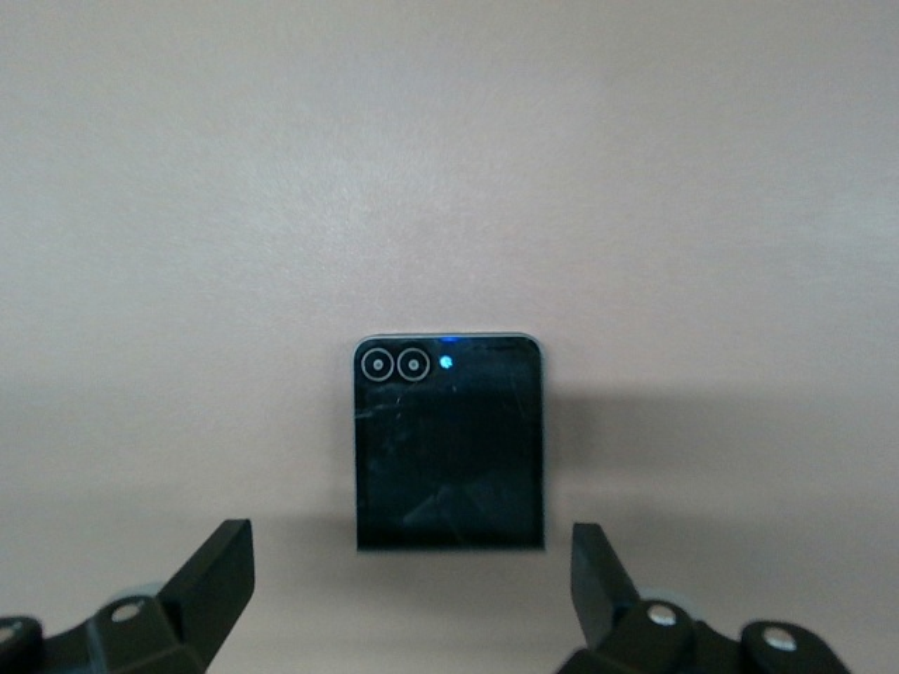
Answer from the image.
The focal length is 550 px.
Prompt: Would you mind estimating how wide the phone is?
Response: Around 7.3 cm.

